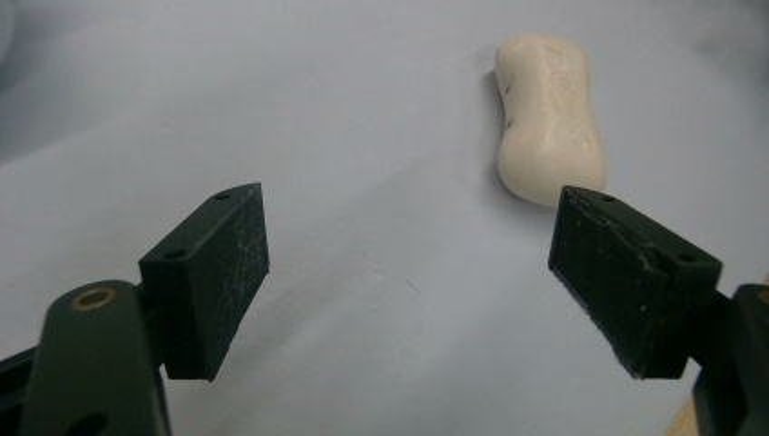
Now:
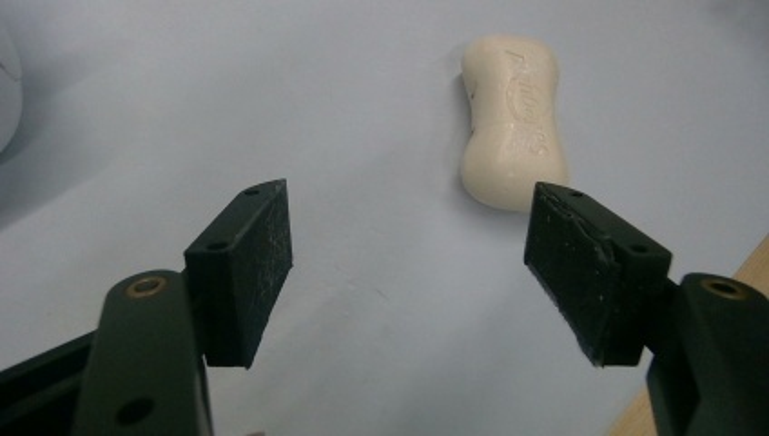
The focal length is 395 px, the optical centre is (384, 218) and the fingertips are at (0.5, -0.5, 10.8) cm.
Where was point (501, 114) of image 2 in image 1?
[543, 106]
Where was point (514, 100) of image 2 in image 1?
[555, 93]
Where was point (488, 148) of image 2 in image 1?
[531, 138]
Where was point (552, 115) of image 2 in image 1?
[590, 110]
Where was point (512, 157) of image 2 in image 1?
[556, 148]
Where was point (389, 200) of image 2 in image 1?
[419, 188]
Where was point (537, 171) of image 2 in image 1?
[580, 164]
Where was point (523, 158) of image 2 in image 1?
[567, 150]
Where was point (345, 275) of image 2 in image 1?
[373, 263]
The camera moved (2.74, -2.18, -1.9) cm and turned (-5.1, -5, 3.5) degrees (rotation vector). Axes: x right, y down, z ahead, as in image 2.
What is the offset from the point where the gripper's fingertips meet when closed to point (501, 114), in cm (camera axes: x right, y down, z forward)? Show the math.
Same point in image 1: (543, 106)
Lens distortion: small
Corrected for the turn = (543, 106) rotated by (5.1, 5, -3.5) degrees = (582, 50)
Shift in x = 582 − 501 = 81 px
Pixels from centre = 582 − 384 = 198 px
Depth = (focal length × move right − pixels from centre × move ahead) / shift = (395 × 2.74 − 198 × (-1.9)) / 81 = (1082.3 − (-376.2)) / 81 = 1458.5 / 81 = 18.0 cm
Right of the camera = (x − centre x) × depth / focal length = (501 − 384) × 18.0 / 395 = 5.3 cm
Down from the camera = (y − centre y) × depth / focal length = (114 − 218) × 18.0 / 395 = -4.7 cm
Offset = (right, down, depth) − fingertips = (5.3, -4.7, 18.0) − (0.5, -0.5, 10.8) = (4.8, -4.2, 7.2) cm
Would the fingertips close on that exact spot? no
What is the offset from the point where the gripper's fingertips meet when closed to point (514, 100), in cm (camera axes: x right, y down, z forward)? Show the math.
Same point in image 1: (555, 93)
Lens distortion: small
Corrected for the turn = (555, 93) rotated by (5.1, 5, -3.5) degrees = (595, 34)
Shift in x = 595 − 514 = 81 px
Pixels from centre = 595 − 384 = 211 px
Depth = (focal length × move right − pixels from centre × move ahead) / shift = (395 × 2.74 − 211 × (-1.9)) / 81 = (1082.3 − (-400.9)) / 81 = 1483.2 / 81 = 18.3 cm
Right of the camera = (x − centre x) × depth / focal length = (514 − 384) × 18.3 / 395 = 6.0 cm
Down from the camera = (y − centre y) × depth / focal length = (100 − 218) × 18.3 / 395 = -5.5 cm
Offset = (right, down, depth) − fingertips = (6.0, -5.5, 18.3) − (0.5, -0.5, 10.8) = (5.5, -5.0, 7.5) cm
Would the fingertips close on that exact spot? no
